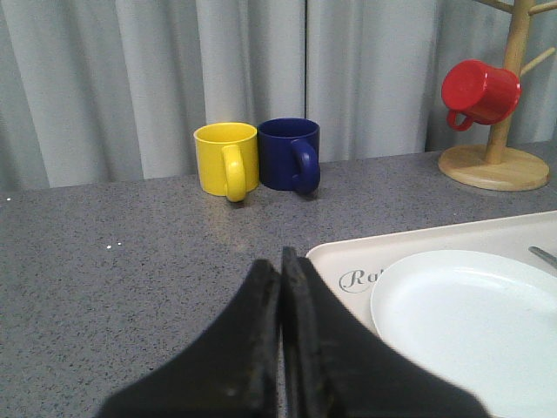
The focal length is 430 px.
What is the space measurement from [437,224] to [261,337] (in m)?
0.475

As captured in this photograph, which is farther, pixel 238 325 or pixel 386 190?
pixel 386 190

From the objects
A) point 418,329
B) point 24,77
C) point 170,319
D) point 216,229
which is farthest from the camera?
point 24,77

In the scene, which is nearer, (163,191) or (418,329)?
(418,329)

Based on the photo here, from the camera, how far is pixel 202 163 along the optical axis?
59.3 cm

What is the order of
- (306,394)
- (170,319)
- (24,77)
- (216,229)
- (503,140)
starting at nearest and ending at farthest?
(306,394) < (170,319) < (216,229) < (24,77) < (503,140)

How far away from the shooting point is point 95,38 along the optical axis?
1.981 ft

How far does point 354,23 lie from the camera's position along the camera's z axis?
2.033ft

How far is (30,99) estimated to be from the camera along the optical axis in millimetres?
582

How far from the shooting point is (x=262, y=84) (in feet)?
2.137

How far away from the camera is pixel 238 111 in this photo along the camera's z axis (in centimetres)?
64.4

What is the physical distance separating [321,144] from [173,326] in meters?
0.393

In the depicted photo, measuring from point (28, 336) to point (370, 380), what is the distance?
1.312 ft

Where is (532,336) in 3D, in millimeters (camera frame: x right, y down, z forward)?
(205, 119, 349)

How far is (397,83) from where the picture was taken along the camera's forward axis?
0.657 metres

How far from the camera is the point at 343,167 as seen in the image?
674 mm

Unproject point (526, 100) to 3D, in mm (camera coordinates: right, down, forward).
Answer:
(411, -148, 718)

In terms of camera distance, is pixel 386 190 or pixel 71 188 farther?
pixel 71 188

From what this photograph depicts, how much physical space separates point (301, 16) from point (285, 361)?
56.3 cm

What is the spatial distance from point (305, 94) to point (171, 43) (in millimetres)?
207

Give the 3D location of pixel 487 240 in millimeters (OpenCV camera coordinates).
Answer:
(229, 56, 472)

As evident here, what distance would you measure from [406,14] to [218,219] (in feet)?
1.293

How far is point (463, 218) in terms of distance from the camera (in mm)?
522
